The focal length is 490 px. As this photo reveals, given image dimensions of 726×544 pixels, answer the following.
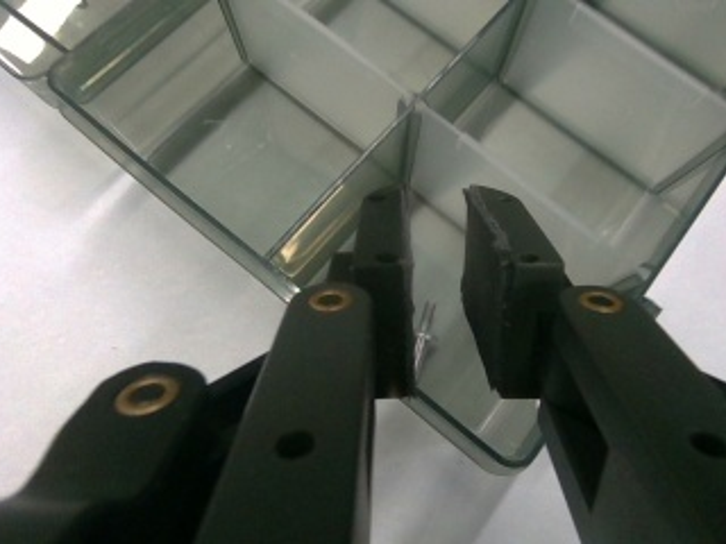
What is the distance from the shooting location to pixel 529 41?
5.26 inches

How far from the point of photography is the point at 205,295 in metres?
0.14

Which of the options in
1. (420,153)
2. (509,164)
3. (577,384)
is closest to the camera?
(577,384)

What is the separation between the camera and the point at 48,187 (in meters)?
0.15

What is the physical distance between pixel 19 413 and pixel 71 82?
8.4cm

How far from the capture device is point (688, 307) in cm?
13.7

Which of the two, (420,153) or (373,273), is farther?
(420,153)

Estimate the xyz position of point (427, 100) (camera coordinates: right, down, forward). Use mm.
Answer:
(15, -40, 114)

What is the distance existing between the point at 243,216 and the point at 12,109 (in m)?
0.08

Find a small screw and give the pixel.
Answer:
[423, 334]

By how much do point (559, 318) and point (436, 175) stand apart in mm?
67

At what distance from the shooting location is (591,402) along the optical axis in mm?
60

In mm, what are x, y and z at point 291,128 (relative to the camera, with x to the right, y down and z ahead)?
(-21, -44, 154)

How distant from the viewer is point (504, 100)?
0.508 feet

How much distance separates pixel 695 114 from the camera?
0.11 m

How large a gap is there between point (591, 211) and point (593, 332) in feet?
0.31

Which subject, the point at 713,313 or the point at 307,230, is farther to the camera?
the point at 713,313

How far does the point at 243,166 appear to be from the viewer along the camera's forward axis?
151 millimetres
